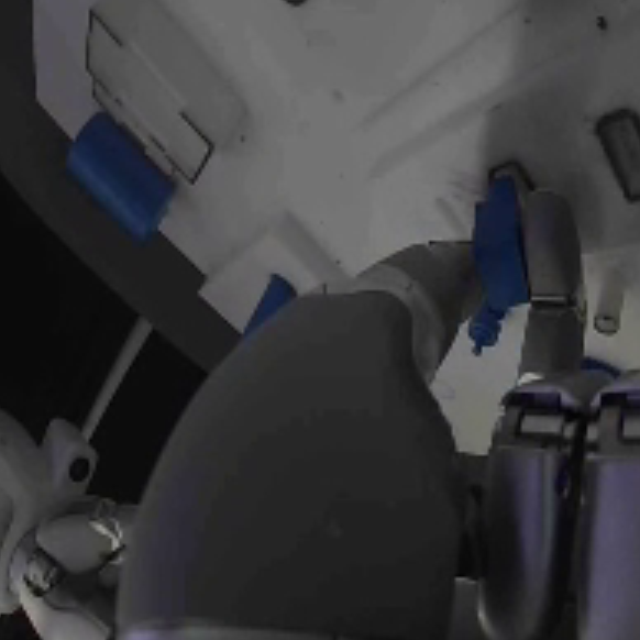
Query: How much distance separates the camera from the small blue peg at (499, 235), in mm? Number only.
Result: 110
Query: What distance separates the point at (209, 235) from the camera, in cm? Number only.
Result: 29.5
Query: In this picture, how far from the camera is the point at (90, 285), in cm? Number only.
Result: 137.2
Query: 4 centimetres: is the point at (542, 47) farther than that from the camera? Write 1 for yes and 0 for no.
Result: 1
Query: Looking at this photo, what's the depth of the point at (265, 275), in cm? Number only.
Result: 26.0
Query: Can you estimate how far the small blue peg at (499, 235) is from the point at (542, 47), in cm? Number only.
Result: 4.2
